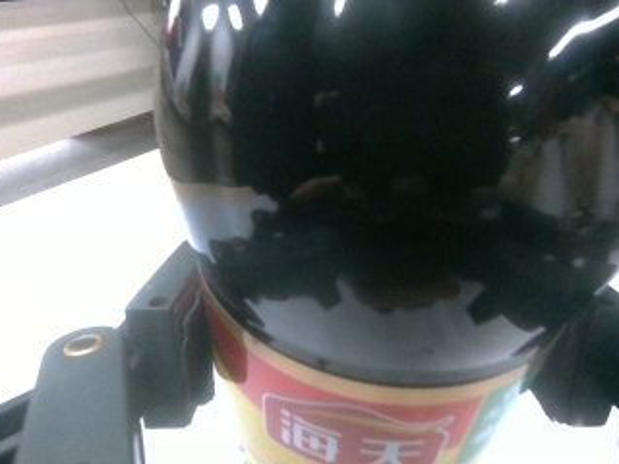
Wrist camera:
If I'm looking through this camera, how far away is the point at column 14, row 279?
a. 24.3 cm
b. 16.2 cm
a.

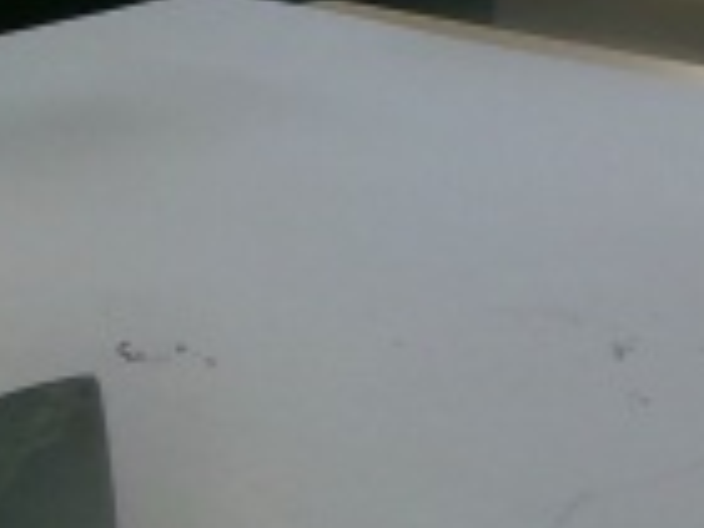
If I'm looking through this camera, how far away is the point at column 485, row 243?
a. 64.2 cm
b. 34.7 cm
b.

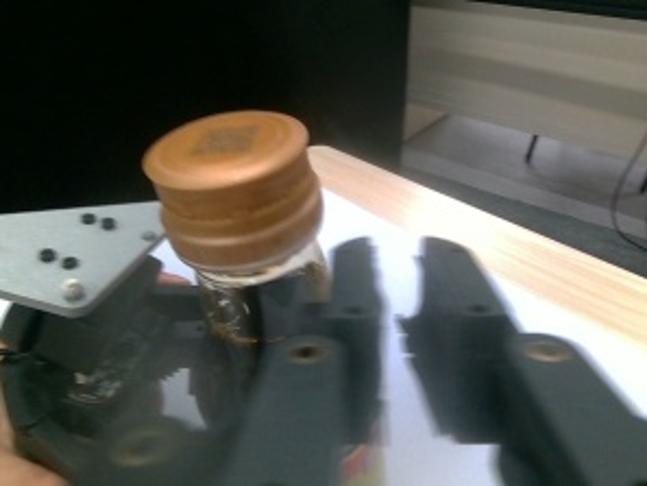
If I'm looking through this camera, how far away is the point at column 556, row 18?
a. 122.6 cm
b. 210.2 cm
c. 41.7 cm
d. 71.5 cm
a.

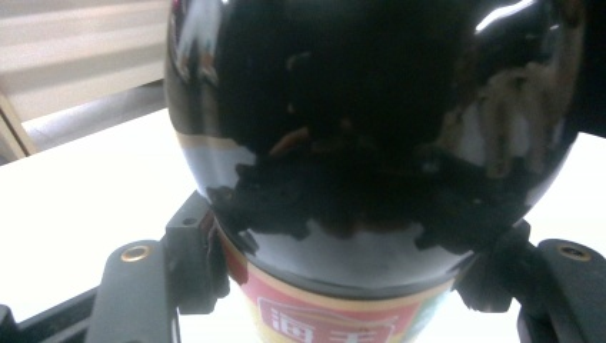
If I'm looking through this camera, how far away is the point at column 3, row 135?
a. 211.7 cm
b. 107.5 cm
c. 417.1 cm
b.

